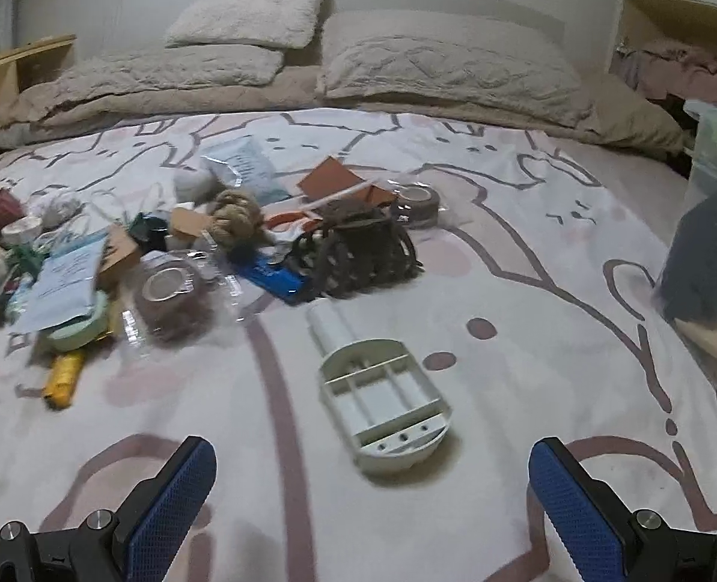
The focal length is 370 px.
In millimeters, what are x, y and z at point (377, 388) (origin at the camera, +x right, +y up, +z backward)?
(9, -46, -170)

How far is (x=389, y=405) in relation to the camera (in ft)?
0.536

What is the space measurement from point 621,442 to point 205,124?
0.719 m

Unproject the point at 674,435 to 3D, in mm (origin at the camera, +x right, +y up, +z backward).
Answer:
(197, -83, -155)

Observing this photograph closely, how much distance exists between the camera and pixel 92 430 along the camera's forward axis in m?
0.145

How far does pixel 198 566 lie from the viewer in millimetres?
104

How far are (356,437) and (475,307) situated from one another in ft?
0.450

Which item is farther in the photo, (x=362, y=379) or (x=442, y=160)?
(x=442, y=160)

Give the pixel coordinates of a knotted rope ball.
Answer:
(239, 217)

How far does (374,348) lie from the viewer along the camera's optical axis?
0.591 ft

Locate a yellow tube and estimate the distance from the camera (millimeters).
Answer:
(61, 379), 161 millimeters

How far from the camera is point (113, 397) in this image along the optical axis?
164mm

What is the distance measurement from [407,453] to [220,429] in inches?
3.45

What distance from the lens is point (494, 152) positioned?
550mm

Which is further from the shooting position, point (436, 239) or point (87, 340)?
point (436, 239)

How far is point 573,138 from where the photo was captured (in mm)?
728

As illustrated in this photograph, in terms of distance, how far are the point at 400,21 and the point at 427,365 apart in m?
0.941

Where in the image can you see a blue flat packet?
(277,280)

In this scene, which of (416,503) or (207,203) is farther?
(207,203)

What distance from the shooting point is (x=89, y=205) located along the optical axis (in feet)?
1.147
